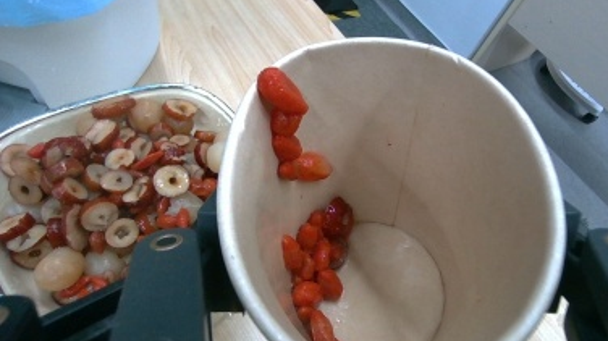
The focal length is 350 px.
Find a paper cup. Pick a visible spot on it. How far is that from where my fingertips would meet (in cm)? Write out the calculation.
Where the fingertips would meet: at (369, 172), depth ≈ 11.2 cm
Paper cup: at (422, 131), depth ≈ 12.1 cm
Ahead = object depth − fingertip depth = 12.1 − 11.2 = 0.9 cm
Right of the fingertips ≈ 1.9 cm
Down from the fingertips ≈ -1.3 cm
Straight-line distance = √(ahead² + right² + down²) = √(0.9² + 1.9² + (-1.3)²) = 2.5 cm
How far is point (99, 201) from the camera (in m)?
0.18
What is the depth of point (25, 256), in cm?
17.4
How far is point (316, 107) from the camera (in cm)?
11.0
